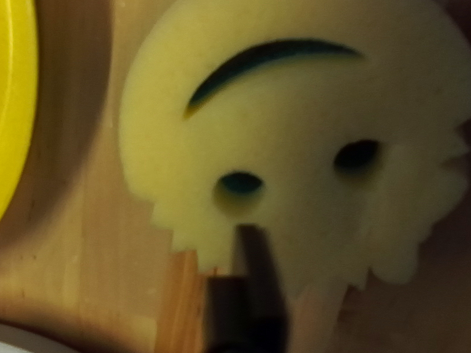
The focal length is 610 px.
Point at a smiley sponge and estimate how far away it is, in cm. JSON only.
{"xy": [302, 92], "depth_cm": 15.8}
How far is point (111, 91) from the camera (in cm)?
21.1
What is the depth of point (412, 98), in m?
0.155
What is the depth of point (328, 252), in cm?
18.3
